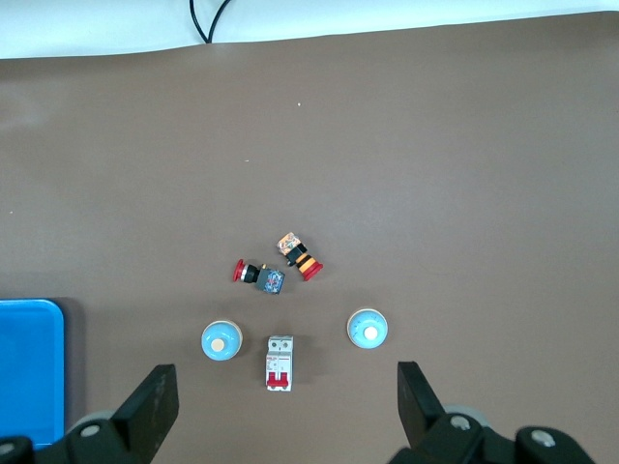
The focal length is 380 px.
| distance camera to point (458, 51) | 62.3 centimeters. |
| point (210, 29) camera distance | 62.7 centimeters. |
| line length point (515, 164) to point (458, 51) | 21.2 centimeters. |
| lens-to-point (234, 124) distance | 62.3 centimeters. |
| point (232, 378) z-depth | 60.8 centimeters. |
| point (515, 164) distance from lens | 61.6 centimeters. |
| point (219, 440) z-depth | 60.5 centimeters. |
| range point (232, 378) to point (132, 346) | 17.4 centimeters. |
